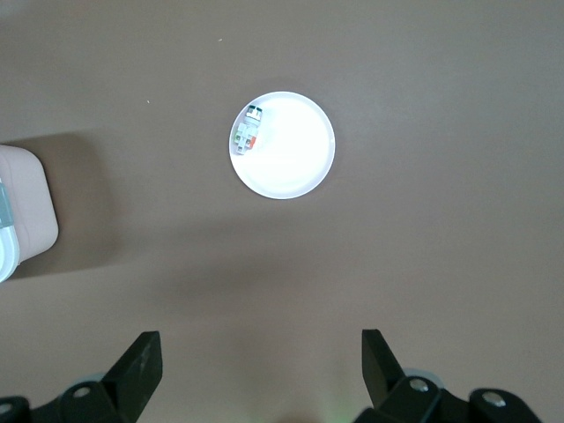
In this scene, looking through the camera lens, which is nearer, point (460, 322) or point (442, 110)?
point (442, 110)

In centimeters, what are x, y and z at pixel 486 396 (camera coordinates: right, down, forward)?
(5.8, 5.3, 9.7)

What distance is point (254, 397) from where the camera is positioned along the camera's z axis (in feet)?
2.251

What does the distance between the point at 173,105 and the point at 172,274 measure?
315mm

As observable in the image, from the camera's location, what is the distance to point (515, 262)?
2.053 ft

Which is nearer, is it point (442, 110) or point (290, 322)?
point (442, 110)

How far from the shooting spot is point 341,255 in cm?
63.6

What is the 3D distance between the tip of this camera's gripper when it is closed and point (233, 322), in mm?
531

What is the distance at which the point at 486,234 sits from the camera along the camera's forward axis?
62.0 cm

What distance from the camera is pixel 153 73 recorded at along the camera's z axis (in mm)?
599

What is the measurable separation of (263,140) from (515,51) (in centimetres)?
45.2

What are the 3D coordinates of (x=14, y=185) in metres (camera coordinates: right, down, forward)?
(-0.423, -0.043, 0.530)

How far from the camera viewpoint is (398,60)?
1.907 feet

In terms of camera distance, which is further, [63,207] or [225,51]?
[63,207]

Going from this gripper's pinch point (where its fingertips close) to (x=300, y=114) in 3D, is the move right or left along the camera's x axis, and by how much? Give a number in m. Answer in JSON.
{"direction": "right", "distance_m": 0.040}

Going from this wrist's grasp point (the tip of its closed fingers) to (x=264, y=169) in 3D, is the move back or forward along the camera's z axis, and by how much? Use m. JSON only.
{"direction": "forward", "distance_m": 0.452}

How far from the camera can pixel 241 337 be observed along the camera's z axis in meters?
0.667

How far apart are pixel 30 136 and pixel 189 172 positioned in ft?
0.991

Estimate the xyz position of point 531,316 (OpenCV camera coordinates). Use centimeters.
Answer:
(47.0, 19.7, 64.0)

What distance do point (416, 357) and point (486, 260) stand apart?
0.229m

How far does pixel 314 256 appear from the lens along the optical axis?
2.093 ft

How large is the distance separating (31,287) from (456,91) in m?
0.880

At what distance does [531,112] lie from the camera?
1.921ft

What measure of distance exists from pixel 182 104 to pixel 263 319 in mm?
427

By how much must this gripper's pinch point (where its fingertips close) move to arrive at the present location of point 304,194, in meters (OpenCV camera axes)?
(0.047, -0.093, 0.446)
